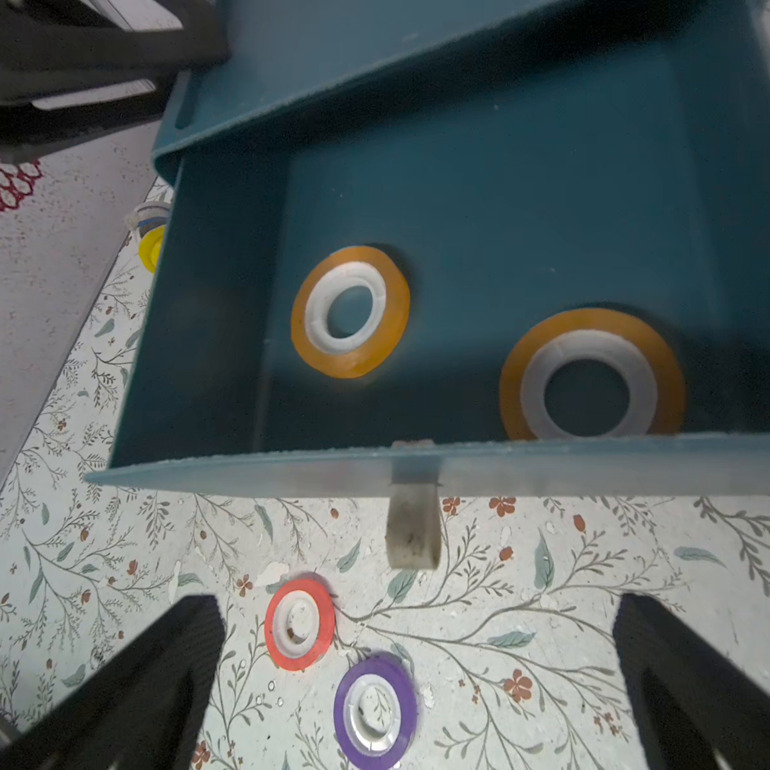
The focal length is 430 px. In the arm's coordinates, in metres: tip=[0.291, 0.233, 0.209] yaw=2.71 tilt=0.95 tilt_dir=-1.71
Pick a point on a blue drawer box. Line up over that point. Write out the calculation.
Blue drawer box: pixel (561, 156)
Going straight down, the gripper lands at: (541, 602)
Gap right in the picture ≈ 0.045 m
Gap up in the picture ≈ 0.153 m
Picture right, in the arm's axes = (cos(yaw), sin(yaw)) = (cos(2.71), sin(2.71)) = (-0.908, 0.418)
Picture up, in the arm's axes = (-sin(yaw), cos(yaw)) = (-0.418, -0.908)
Move = gap right * picture right + gap up * picture up = 0.045 * (-0.908, 0.418) + 0.153 * (-0.418, -0.908) = (-0.105, -0.120) m
New position = tip + move = (0.291, 0.233) + (-0.105, -0.120) = (0.186, 0.113) m
Distance to move = sqrt((-0.105)^2 + (-0.120)^2) = 0.159 m
Lined up to begin with (within 0.02 m)? 0.159 >= 0.02, so no
